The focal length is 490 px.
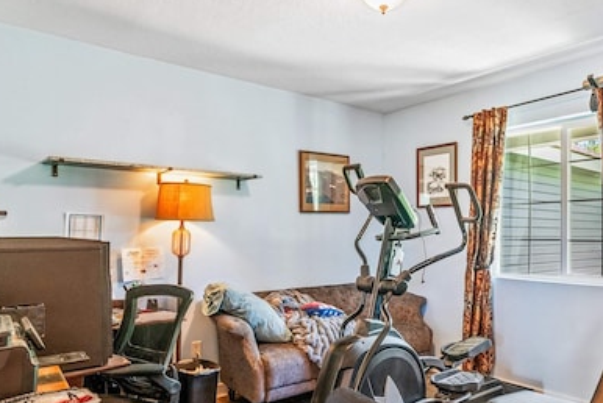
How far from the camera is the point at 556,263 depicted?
11.8ft

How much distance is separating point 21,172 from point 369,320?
8.18 feet

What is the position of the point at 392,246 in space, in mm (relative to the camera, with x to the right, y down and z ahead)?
(506, 246, 2627)

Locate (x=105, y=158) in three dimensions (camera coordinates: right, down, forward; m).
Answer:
(-1.35, -0.28, 3.78)

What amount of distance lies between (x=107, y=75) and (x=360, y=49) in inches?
71.1

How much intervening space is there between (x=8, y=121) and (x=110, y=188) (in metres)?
0.70

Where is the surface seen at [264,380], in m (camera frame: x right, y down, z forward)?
(-0.24, 1.22, 3.31)

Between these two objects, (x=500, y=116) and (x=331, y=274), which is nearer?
(x=500, y=116)

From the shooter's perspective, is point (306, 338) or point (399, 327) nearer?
point (306, 338)

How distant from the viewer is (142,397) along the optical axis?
2.58 meters

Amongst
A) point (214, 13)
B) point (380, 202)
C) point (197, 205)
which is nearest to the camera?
point (380, 202)

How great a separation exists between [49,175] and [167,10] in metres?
1.40

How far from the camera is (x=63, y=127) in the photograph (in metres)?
3.68

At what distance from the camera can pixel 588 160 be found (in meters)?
3.51

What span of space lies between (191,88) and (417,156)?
2.14m

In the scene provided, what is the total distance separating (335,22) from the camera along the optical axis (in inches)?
122

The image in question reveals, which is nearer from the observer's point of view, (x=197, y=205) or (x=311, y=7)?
(x=311, y=7)

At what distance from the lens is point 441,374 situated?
111 inches

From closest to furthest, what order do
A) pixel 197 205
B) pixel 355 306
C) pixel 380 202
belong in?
pixel 380 202 < pixel 197 205 < pixel 355 306

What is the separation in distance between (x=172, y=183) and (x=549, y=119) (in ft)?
9.55

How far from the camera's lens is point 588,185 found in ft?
11.5

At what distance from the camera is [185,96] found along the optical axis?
4.15 m

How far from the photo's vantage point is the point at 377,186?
2442mm
